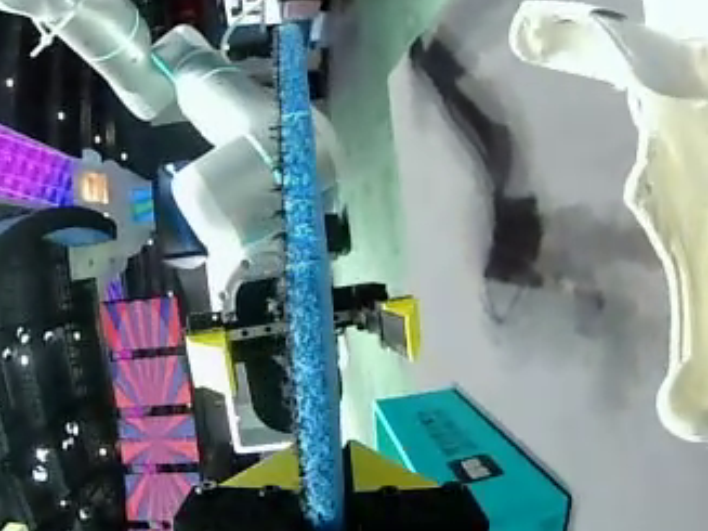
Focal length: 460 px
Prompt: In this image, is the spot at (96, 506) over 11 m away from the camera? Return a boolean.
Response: false

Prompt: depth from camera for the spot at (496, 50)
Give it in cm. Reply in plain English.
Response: The spot at (496, 50) lies at roughly 48.2 cm from the camera.

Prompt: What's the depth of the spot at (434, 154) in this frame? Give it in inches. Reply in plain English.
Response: The depth of the spot at (434, 154) is 28.9 in.

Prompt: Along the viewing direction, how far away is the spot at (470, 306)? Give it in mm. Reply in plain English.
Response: Along the camera's viewing axis, the spot at (470, 306) is 661 mm out.

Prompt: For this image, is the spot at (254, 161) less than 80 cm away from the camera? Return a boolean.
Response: true

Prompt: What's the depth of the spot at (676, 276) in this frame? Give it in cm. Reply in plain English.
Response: The estimated depth of the spot at (676, 276) from the camera is 18.1 cm.

